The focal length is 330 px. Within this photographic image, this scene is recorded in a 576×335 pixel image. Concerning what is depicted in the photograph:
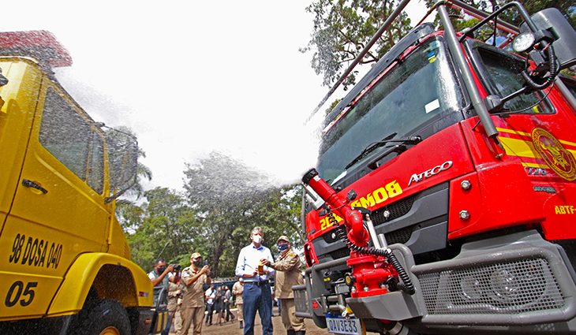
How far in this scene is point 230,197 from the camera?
36.0ft

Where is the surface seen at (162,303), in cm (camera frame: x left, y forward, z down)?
(194, 514, 212)

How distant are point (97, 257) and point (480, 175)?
2.99 meters

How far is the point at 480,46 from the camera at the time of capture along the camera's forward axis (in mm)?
2896

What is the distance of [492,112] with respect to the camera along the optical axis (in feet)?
7.72

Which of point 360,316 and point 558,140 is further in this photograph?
point 558,140

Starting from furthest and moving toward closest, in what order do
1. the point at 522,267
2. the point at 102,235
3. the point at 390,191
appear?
the point at 102,235
the point at 390,191
the point at 522,267

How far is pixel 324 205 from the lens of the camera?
9.32 ft

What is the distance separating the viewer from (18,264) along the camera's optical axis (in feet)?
6.86

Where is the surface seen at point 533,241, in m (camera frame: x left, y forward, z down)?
(-1.38, 1.85, 0.42)

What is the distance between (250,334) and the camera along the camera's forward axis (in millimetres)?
5148

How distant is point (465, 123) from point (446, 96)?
38 centimetres

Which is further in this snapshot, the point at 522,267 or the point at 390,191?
the point at 390,191

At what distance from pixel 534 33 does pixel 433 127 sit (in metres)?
0.87

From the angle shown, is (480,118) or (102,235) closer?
(480,118)

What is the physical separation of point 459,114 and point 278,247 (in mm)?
4434

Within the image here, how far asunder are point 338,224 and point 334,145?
4.97 feet

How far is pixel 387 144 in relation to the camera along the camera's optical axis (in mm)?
2910

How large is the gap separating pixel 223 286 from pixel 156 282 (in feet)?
46.2

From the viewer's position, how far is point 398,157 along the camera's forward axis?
106 inches

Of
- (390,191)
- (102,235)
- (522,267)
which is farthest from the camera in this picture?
(102,235)

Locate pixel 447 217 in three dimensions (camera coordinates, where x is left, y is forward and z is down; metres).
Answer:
(-1.08, 2.23, 0.34)

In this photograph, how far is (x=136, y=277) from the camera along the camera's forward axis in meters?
3.52
